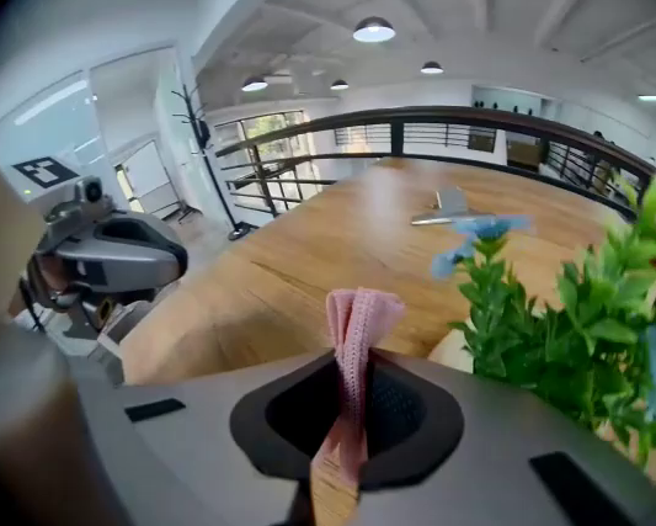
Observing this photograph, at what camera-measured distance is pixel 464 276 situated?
0.194 meters

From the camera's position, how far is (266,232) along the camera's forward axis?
382 millimetres

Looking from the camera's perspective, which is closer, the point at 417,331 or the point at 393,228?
the point at 417,331

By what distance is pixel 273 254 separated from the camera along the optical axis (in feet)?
1.038

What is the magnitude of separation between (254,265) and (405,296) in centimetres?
23.7

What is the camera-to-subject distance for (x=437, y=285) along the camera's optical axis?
197 millimetres

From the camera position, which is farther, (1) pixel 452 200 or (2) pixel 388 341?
(1) pixel 452 200

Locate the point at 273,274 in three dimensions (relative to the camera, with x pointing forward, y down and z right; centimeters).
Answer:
(27.8, 1.7, -8.1)

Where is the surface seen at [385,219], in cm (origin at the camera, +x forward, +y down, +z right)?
(32.9, -8.1, 10.6)

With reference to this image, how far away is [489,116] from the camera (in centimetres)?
42.8

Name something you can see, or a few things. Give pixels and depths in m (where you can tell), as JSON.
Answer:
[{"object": "plant", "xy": [581, 331]}, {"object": "cloth", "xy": [353, 331], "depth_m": 0.078}, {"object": "railing", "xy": [453, 122], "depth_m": 0.543}]

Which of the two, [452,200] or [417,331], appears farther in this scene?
[452,200]

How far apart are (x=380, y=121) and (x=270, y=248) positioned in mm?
850

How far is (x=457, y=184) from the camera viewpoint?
409 mm

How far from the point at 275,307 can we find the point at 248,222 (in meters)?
2.284

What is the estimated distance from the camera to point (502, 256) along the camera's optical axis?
0.655 feet

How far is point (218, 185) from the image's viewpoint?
1.840 meters

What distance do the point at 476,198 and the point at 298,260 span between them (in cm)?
41.2
